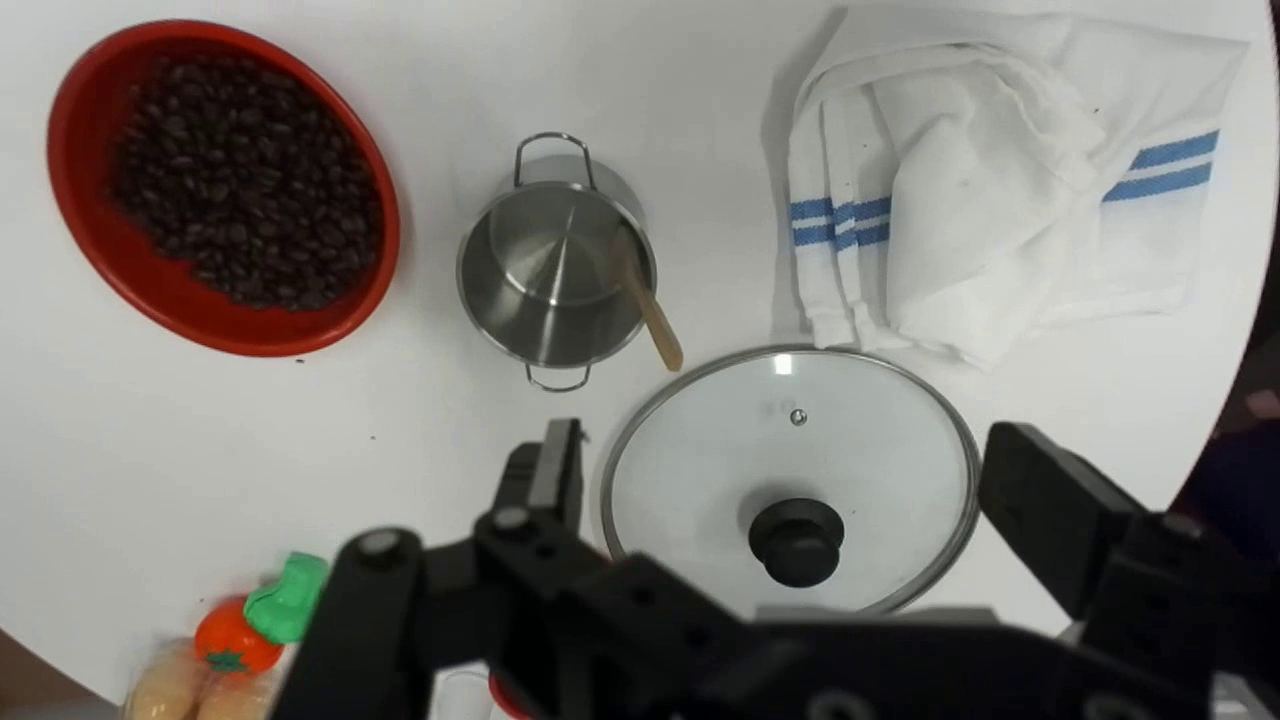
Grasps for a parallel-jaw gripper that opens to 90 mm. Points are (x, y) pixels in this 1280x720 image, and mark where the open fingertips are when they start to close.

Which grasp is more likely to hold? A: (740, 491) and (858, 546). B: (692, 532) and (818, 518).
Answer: A

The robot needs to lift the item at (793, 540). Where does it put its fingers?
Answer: [[732, 534], [858, 514]]

